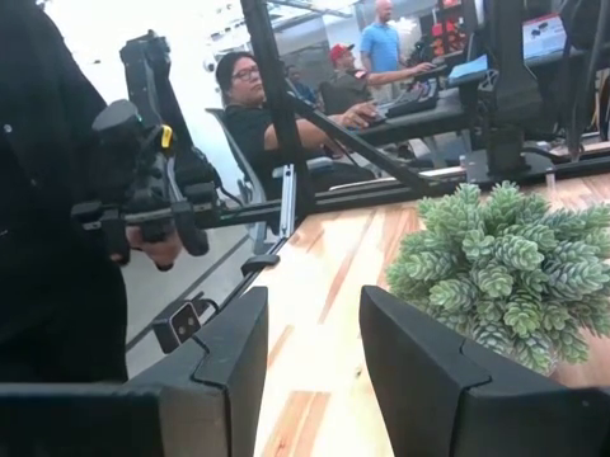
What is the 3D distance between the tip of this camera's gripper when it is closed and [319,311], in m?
0.381

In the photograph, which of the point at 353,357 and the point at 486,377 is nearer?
the point at 486,377

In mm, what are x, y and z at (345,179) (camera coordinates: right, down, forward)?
(81, -101, 859)

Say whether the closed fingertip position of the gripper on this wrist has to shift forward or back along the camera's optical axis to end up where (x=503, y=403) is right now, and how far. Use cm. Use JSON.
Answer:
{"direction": "back", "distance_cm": 5.8}

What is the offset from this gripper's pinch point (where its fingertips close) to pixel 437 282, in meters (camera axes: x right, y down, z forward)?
(0.061, 0.007, 0.095)

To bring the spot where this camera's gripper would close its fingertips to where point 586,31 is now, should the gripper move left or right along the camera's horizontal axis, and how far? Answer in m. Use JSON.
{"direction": "right", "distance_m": 0.283}

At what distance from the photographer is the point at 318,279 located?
1.836 ft

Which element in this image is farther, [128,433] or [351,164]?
[351,164]

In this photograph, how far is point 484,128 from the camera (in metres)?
0.666

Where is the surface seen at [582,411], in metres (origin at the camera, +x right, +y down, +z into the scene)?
(0.026, 0.017, 0.040)

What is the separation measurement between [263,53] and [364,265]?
1.367 feet

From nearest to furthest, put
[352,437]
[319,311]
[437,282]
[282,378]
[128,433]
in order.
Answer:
1. [128,433]
2. [437,282]
3. [352,437]
4. [282,378]
5. [319,311]

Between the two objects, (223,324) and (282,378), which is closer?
(223,324)

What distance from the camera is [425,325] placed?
0.082 m

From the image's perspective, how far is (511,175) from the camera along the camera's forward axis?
2.267 feet

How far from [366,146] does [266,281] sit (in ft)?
1.074

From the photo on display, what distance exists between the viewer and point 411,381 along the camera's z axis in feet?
0.250

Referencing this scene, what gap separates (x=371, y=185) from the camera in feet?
2.733

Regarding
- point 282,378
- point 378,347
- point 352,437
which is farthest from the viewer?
point 282,378

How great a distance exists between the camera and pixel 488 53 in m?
0.620

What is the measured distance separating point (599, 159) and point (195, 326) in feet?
2.173

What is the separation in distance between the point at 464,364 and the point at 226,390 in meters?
0.037

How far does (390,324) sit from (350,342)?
0.345m

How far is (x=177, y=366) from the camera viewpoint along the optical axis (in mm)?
62

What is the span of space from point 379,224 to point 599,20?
0.377 meters

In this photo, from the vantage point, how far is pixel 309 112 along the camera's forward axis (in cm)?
74.9

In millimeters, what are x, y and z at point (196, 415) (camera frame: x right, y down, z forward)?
(-12, 21, 44)
